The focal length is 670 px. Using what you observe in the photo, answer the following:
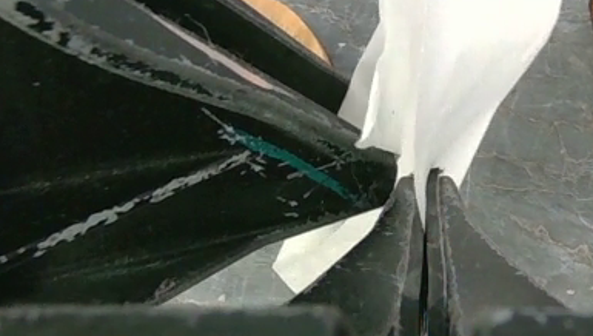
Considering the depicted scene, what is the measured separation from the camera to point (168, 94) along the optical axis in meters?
0.10

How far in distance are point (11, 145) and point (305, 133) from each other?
0.140 feet

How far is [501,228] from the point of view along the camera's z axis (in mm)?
347

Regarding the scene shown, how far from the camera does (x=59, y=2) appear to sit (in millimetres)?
79

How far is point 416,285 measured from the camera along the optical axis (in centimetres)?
8.9

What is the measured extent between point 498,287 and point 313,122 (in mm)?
46

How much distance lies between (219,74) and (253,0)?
0.22m

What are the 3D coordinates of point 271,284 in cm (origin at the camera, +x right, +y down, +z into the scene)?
(-1.1, 6.4, 38.4)

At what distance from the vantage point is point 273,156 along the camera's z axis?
0.380ft

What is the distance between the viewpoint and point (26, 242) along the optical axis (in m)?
0.10

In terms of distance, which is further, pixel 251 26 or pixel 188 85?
pixel 251 26

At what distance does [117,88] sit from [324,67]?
60 millimetres

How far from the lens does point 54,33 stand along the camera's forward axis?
3.02 inches

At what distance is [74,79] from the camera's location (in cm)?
9.2

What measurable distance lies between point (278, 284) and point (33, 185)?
289 millimetres

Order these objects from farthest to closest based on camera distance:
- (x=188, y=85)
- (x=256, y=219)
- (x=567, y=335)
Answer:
1. (x=256, y=219)
2. (x=188, y=85)
3. (x=567, y=335)

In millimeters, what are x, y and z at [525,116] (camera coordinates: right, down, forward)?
(126, -28, 352)

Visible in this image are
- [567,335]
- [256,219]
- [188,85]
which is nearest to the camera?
[567,335]

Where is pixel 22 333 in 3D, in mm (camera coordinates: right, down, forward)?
(-13, 8, 38)

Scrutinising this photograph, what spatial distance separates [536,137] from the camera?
34.8cm

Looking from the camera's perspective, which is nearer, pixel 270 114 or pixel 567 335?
pixel 567 335

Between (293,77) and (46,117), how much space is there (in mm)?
60
